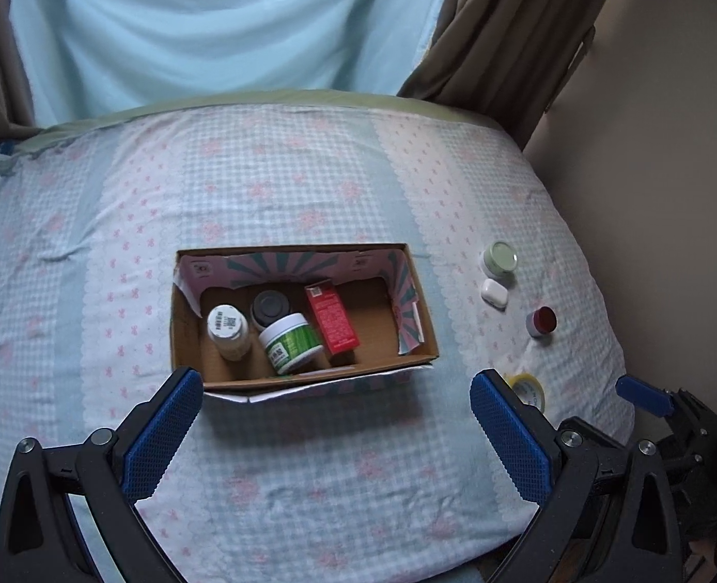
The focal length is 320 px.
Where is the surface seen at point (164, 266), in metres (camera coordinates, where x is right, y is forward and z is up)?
(-0.304, 0.433, 0.037)

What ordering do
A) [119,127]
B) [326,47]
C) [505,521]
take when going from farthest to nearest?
[326,47], [119,127], [505,521]

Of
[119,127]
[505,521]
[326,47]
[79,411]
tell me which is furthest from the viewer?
[326,47]

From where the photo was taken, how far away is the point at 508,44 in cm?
63.5

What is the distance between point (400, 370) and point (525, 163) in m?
0.80

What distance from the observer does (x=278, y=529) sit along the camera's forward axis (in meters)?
0.32

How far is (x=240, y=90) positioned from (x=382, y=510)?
3.681 ft

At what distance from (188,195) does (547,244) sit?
786 millimetres

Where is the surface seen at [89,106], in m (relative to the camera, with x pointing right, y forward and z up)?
(-0.866, 0.617, 0.598)

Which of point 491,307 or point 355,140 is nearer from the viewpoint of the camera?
point 491,307

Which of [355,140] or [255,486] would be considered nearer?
[255,486]

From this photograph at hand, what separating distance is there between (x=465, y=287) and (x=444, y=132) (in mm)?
444

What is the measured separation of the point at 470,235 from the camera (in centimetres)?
61.8

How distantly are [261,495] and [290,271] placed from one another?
0.32 metres

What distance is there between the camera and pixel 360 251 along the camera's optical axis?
0.43 meters

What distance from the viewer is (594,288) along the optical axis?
66.5 cm

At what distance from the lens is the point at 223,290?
43.9 centimetres

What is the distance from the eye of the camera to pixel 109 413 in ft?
1.06

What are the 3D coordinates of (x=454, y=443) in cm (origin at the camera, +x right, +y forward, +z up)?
(15.2, 43.8, -23.5)

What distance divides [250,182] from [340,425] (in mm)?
440

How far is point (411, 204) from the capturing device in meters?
0.61

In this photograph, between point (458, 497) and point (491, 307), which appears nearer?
point (458, 497)

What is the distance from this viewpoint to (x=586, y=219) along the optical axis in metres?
0.82
